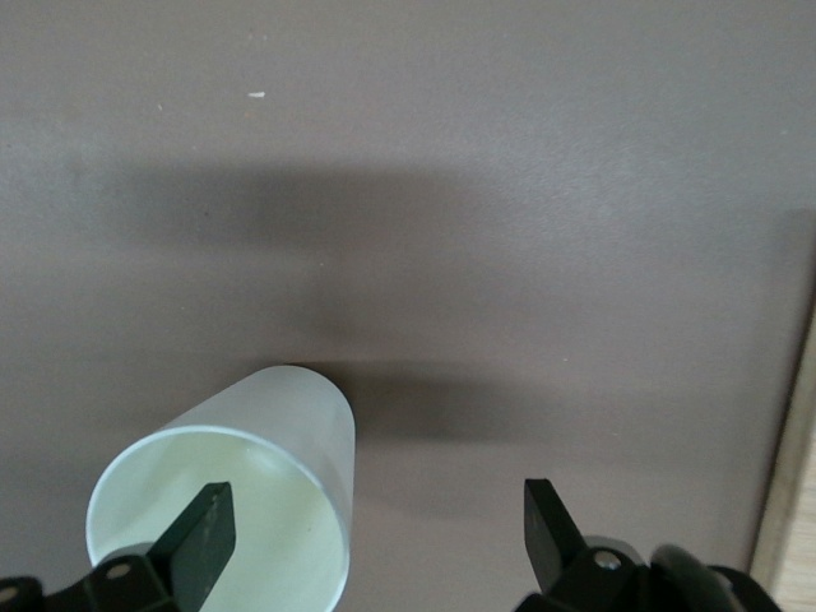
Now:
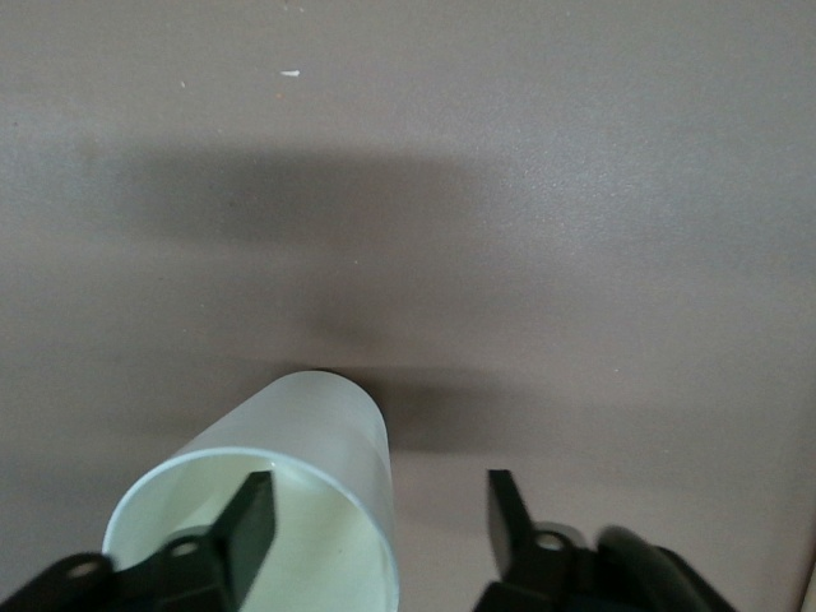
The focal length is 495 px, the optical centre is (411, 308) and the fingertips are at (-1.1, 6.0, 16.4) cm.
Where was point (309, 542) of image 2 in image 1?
[281, 521]
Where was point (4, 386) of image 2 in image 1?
[2, 387]
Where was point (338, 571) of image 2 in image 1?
[306, 548]
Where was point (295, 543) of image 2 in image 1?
[268, 522]
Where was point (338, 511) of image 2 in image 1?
[307, 494]
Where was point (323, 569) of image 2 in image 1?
[294, 545]
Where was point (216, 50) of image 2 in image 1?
[188, 75]
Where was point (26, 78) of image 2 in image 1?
[18, 104]
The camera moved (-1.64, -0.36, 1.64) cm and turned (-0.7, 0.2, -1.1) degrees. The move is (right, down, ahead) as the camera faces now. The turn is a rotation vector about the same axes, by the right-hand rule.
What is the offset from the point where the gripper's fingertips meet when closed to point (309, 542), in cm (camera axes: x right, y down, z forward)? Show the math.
Match in image 1: (281, 521)
Lens distortion: small
Without the rotation = (281, 521) rotated by (0.7, -0.2, 1.1) degrees = (276, 512)
Disparity in x = 276 - 309 = -33 px
Pixels from centre = 276 - 411 = -135 px
Depth = (focal length * move right - pixels from centre * move ahead) / disparity = (495 * (-1.64) - (-135) * 1.64) / (-33) = (-811.8 - (-221.4)) / (-33) = -590.4 / (-33) = 17.9 cm
Right of the camera = (x - centre x) * depth / focal length = (309 - 411) * 17.9 / 495 = -3.7 cm
Down from the camera = (y - centre y) * depth / focal length = (542 - 308) * 17.9 / 495 = 8.5 cm
Offset = (right, down, depth) - fingertips = (-3.7, 8.5, 17.9) - (-1.1, 6.0, 16.4) = (-2.6, 2.5, 1.5) cm
Between the fingers? no
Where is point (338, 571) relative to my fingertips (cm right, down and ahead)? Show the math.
Match in image 1: (306, 548)
Lens distortion: small
Without the rotation = (306, 548) rotated by (0.7, -0.2, 1.1) degrees = (300, 539)
Disparity in x = 300 - 338 = -38 px
Pixels from centre = 300 - 411 = -111 px
Depth = (focal length * move right - pixels from centre * move ahead) / disparity = (495 * (-1.64) - (-111) * 1.64) / (-38) = (-811.8 - (-182.04)) / (-38) = -629.76 / (-38) = 16.6 cm
Right of the camera = (x - centre x) * depth / focal length = (338 - 411) * 16.6 / 495 = -2.4 cm
Down from the camera = (y - centre y) * depth / focal length = (571 - 308) * 16.6 / 495 = 8.8 cm
Offset = (right, down, depth) - fingertips = (-2.4, 8.8, 16.6) - (-1.1, 6.0, 16.4) = (-1.3, 2.8, 0.2) cm
Between the fingers? no
